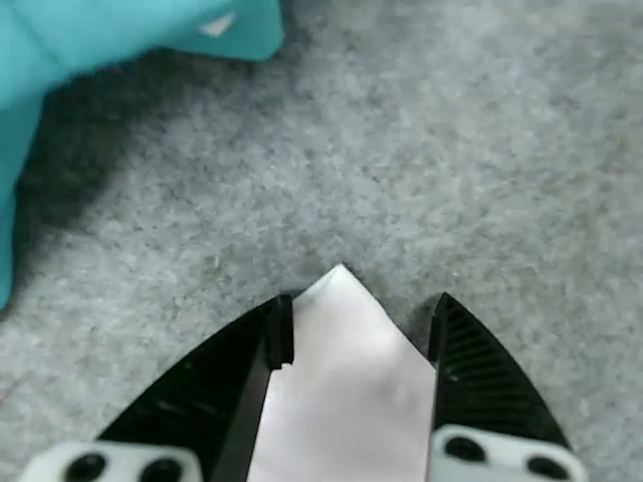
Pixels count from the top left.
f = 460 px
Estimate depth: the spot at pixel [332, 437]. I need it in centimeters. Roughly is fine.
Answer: 14 cm
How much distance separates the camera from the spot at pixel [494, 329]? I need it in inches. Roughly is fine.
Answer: 5 in
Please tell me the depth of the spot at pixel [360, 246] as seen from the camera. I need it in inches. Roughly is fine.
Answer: 5 in
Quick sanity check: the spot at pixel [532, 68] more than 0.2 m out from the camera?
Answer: No
